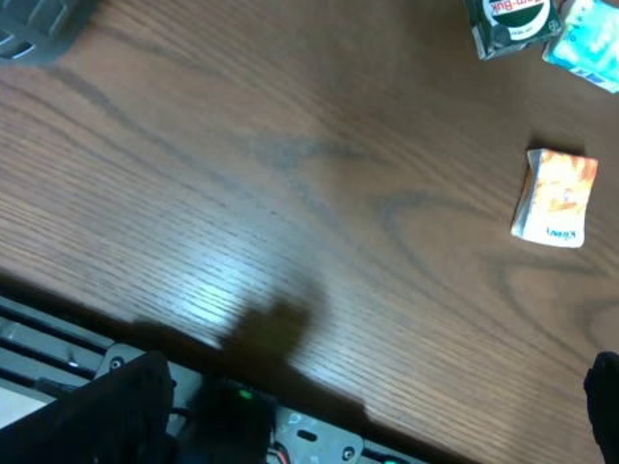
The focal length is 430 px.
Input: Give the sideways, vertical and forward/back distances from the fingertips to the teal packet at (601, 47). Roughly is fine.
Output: 178 millimeters right, 51 millimeters up, 295 millimeters forward
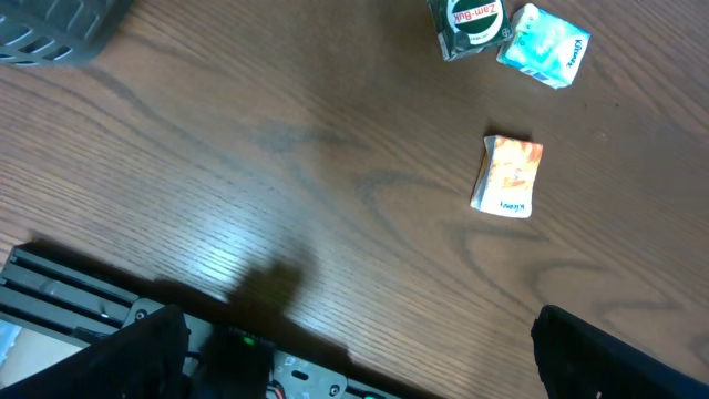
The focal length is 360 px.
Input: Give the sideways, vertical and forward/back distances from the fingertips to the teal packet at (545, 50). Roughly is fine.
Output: 178 millimeters right, 51 millimeters up, 296 millimeters forward
